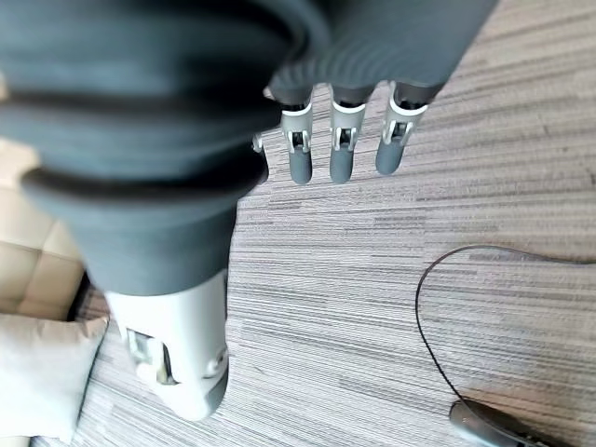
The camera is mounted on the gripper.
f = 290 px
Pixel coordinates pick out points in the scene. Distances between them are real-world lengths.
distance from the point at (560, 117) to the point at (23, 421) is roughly 160 centimeters
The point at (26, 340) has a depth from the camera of 95 centimeters.
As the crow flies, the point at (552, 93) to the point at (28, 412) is 161 centimeters.
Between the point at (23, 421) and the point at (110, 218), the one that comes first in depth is the point at (110, 218).
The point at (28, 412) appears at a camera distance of 92 centimeters.
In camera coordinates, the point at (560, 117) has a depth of 55 centimeters.
